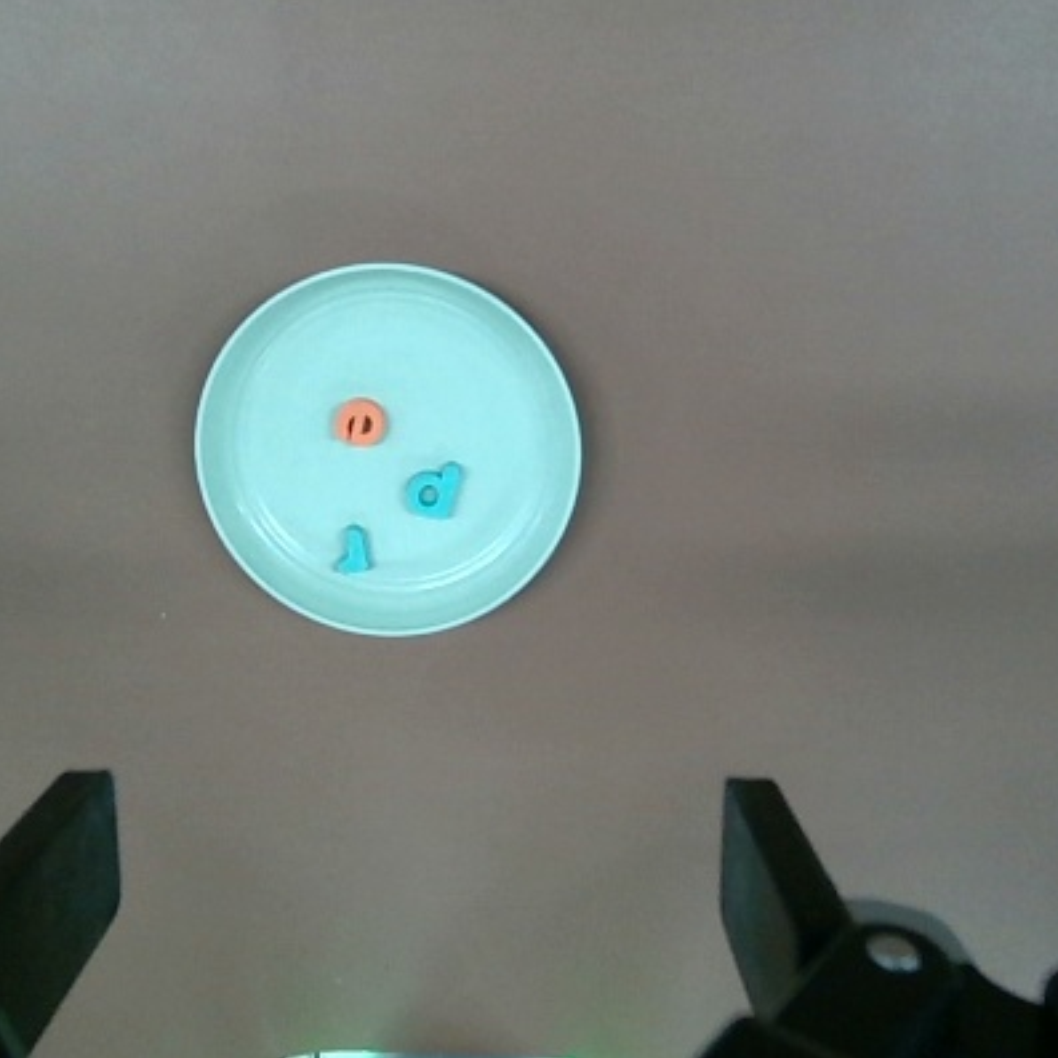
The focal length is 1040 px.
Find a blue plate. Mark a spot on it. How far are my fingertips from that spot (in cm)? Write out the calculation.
Where the fingertips would meet: at (429, 800), depth ≈ 16.4 cm
Blue plate: at (403, 534), depth ≈ 56.2 cm
Forward = object depth - fingertip depth = 56.2 - 16.4 = 39.8 cm
Right of the fingertips ≈ -4.0 cm
Down from the fingertips ≈ 0.0 cm
Distance = √(forward² + right² + down²) = √(39.8² + (-4.0)² + 0.0²) = 40.0 cm
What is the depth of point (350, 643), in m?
0.58
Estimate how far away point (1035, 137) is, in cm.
50.9
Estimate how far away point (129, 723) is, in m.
0.60
